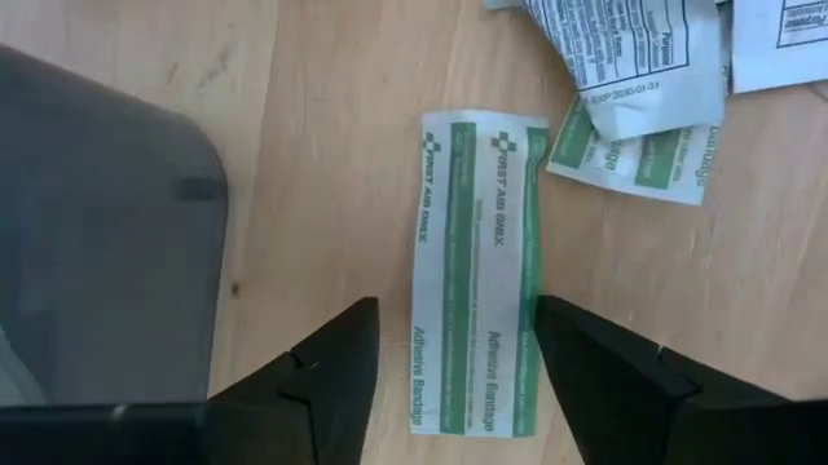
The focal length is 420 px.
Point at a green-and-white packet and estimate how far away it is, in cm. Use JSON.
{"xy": [475, 355], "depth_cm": 11.0}
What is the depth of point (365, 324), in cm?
8.8
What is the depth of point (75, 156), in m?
0.079
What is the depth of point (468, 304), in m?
0.108
